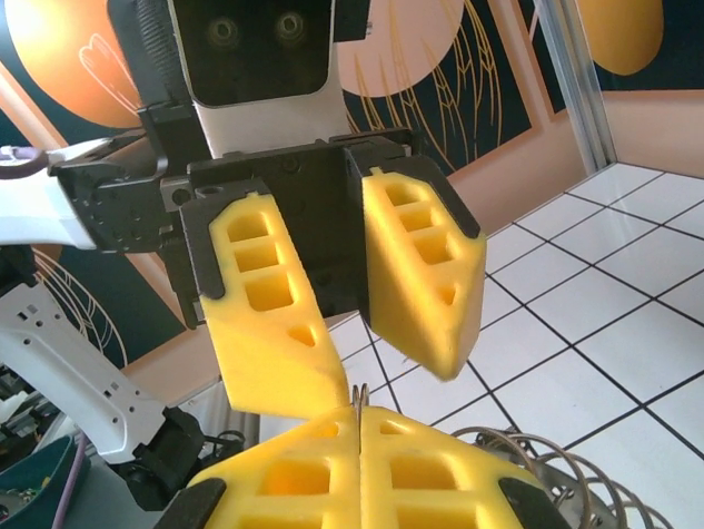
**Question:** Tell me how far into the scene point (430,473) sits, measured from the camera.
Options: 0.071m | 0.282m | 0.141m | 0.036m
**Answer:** 0.071m

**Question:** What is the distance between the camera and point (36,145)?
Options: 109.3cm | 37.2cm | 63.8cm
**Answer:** 63.8cm

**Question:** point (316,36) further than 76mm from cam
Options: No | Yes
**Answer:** Yes

